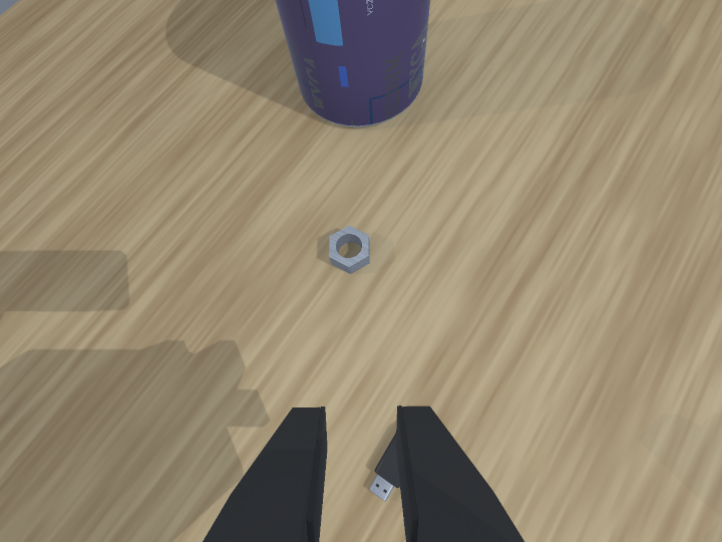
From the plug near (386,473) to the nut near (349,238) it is 4.2 inches.
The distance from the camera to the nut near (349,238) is 8.0 inches.
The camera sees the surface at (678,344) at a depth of 7.0 inches.
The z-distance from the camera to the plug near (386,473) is 6.5 inches.
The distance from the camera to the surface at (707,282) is 7.4 inches.
